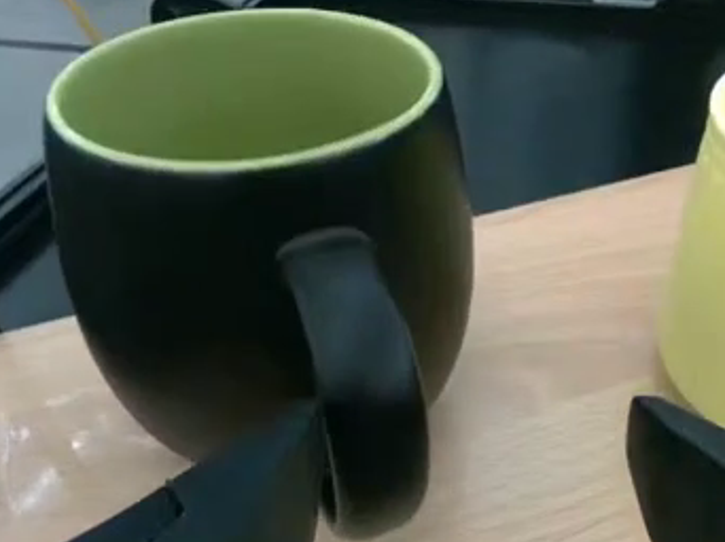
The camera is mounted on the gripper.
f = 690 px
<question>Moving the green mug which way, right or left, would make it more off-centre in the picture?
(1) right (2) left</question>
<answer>2</answer>
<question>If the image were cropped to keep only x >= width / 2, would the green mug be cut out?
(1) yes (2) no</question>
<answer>1</answer>
